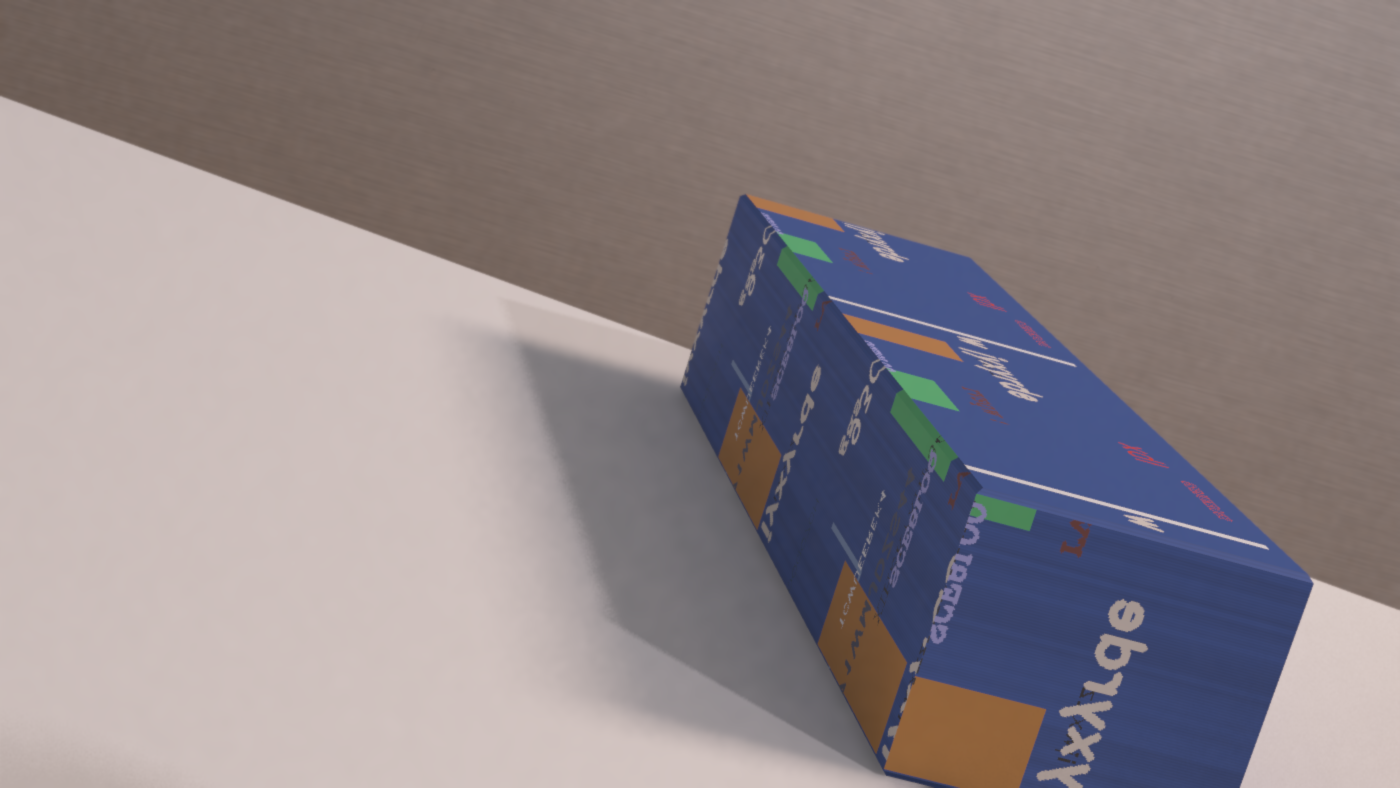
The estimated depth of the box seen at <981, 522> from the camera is 38 cm.
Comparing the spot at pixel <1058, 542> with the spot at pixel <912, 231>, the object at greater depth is the spot at pixel <912, 231>.
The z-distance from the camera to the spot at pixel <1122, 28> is 317 cm.
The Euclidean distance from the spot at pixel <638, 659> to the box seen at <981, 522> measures 5 cm.
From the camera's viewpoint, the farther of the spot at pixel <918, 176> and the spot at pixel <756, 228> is the spot at pixel <918, 176>.
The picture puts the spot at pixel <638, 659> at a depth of 41 cm.
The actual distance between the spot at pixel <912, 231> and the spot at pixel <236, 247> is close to 265 cm.
